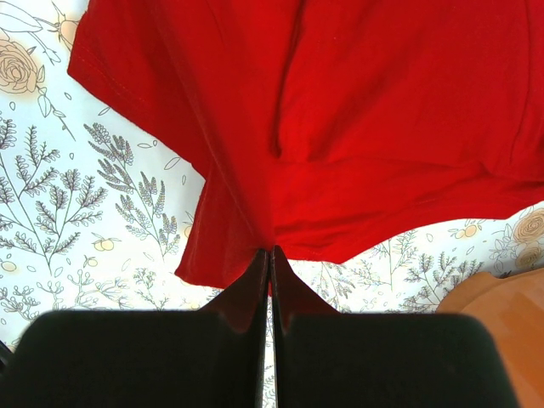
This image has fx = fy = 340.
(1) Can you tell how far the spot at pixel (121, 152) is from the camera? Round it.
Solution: About 20 centimetres.
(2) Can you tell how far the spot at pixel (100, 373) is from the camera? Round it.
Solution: About 3 centimetres.
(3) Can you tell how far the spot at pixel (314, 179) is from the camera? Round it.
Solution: About 23 centimetres.
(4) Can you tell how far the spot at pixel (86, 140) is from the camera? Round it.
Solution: About 20 centimetres.
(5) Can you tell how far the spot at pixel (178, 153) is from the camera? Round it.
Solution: About 21 centimetres.
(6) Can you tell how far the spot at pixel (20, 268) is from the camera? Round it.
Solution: About 24 centimetres.
